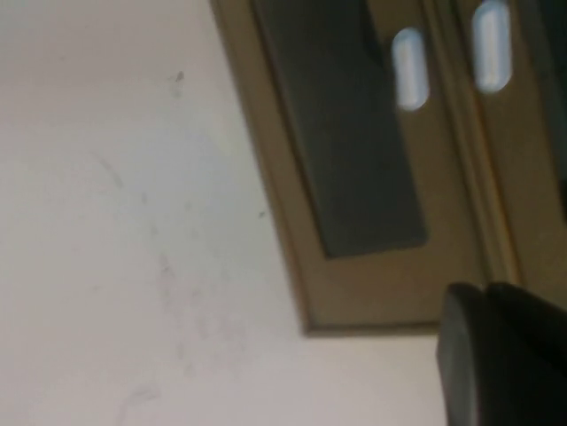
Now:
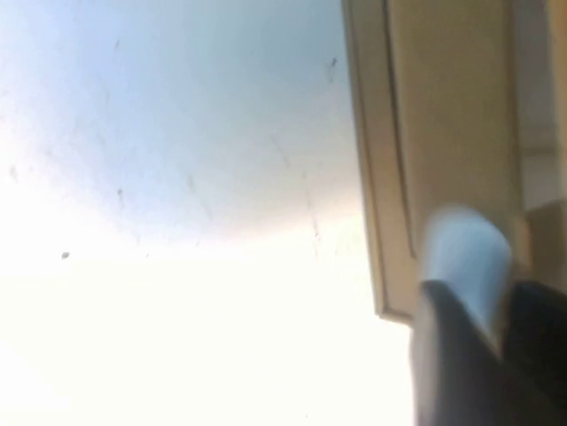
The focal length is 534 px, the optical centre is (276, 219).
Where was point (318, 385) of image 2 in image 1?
out of view
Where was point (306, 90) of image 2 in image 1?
[146, 121]
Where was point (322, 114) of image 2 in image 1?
[170, 147]
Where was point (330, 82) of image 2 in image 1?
[179, 115]
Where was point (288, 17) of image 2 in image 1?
[115, 47]
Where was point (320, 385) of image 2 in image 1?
out of view
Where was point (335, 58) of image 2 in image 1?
[182, 91]
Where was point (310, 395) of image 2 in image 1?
out of view
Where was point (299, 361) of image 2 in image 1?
out of view
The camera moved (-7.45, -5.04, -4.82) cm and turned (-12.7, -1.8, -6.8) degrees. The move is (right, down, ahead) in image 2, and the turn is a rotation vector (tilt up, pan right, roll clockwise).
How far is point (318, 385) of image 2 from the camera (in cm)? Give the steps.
Match in image 1: out of view, so can't triangulate
Estimated depth ~ 36.1 cm
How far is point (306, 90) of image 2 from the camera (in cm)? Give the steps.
Match in image 1: (146, 121)
Lens distortion: small
Corrected for the turn = (146, 121) rotated by (12.7, 1.8, 6.8) degrees = (176, -23)
Disparity in x = 176 - 306 = -130 px
Pixels from centre = 176 - 276 = -100 px
Depth = (focal length * move right - pixels from centre * move ahead) / disparity = (534 * (-7.45) - (-100) * (-4.82)) / (-130) = (-3978.3 - 482) / (-130) = -4460.3 / (-130) = 34.3 cm
